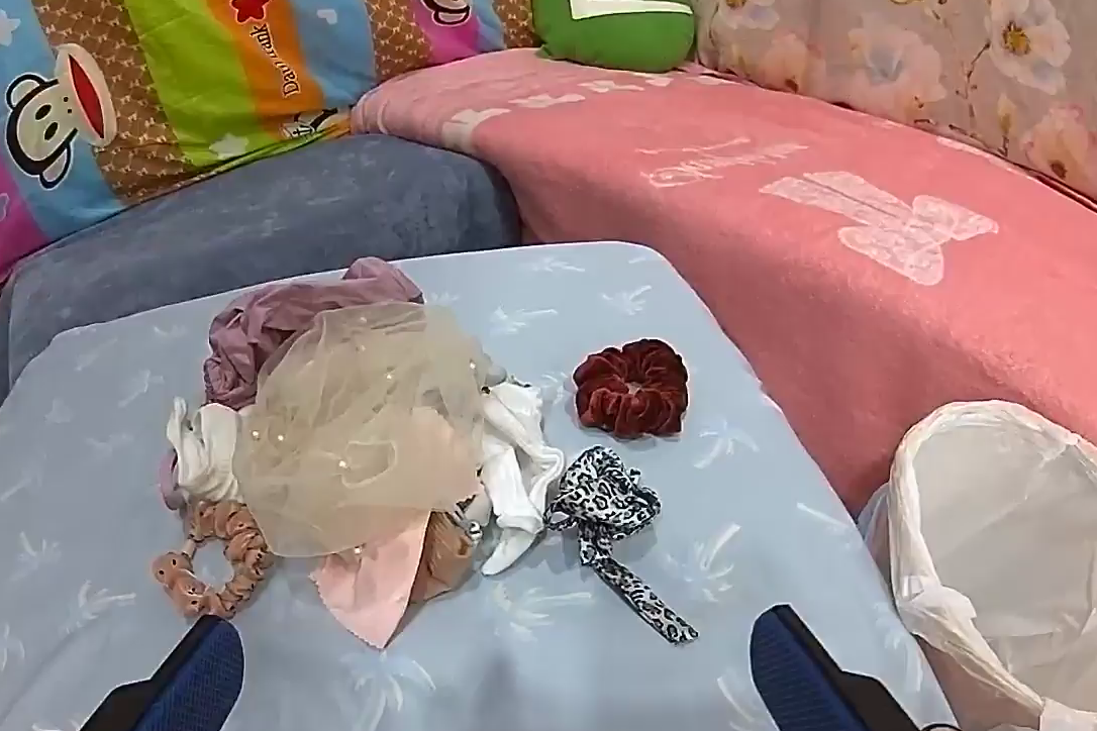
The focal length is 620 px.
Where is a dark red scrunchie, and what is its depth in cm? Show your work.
Pixel: (626, 393)
Edges: (576, 393), (685, 385)
Apparent size = √((685 − 576)² + (393 − 385)²) = 109 px
True size ≈ 7.0 cm
Distance from the camera = focal length × true size ÷ apparent size = 620 × 7.0 ÷ 109 = 39.8 cm
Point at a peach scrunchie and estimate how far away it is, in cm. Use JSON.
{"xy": [228, 521], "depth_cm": 32.1}
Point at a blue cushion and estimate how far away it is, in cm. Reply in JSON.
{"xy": [318, 206], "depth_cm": 77.6}
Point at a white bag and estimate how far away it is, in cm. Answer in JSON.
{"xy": [1025, 561], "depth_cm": 36.1}
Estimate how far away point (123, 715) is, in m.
0.072
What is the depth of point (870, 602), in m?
0.266
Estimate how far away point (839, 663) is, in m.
0.245
